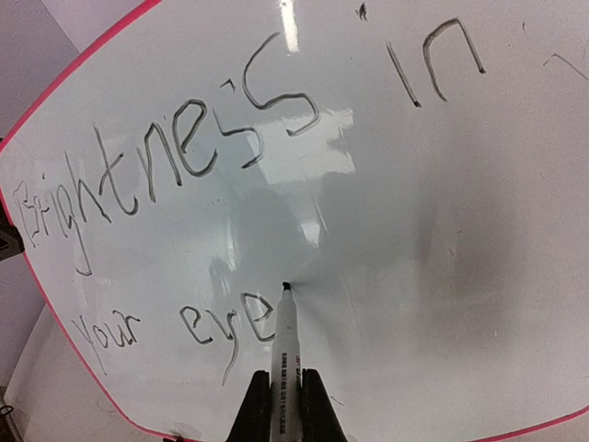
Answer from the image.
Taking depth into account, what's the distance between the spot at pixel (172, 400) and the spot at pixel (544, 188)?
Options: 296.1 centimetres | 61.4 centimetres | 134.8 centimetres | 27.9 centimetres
27.9 centimetres
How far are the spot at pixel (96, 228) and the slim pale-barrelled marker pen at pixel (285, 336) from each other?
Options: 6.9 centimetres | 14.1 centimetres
14.1 centimetres
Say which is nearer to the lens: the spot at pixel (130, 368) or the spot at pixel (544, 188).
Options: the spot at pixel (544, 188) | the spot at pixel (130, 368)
the spot at pixel (544, 188)
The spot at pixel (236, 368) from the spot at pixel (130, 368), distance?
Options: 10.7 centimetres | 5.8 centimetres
10.7 centimetres
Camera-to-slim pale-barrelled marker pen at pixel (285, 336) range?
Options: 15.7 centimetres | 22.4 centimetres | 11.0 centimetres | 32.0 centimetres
11.0 centimetres
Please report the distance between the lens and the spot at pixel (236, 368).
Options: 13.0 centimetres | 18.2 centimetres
18.2 centimetres
